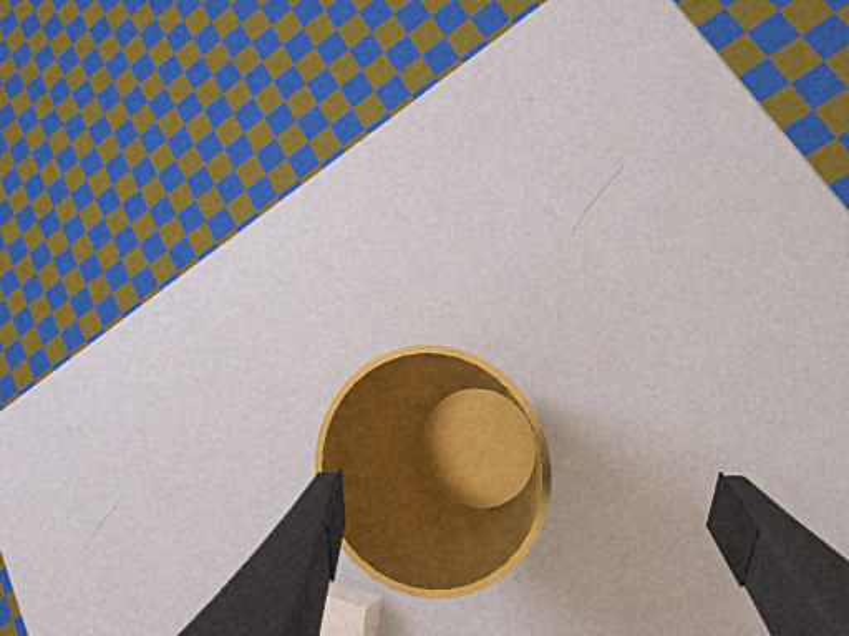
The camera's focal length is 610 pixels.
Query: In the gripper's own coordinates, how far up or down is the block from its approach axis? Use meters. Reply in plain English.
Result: In the tool frame, the up-or-down offset from the tool line to the block is 0.171 m down.
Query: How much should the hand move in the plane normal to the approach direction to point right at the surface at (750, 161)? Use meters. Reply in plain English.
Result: The end effector points straight at the surface at (750, 161) after shifting 0.123 m right and 0.029 m up.
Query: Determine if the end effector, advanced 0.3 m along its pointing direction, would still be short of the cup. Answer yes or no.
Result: no
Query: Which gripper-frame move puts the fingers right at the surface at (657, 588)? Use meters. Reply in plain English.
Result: Measured from the fingertips in the gripper frame, the surface at (657, 588) lies 0.081 m right, 0.141 m down and 0.105 m forward.
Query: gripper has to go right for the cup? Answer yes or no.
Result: no
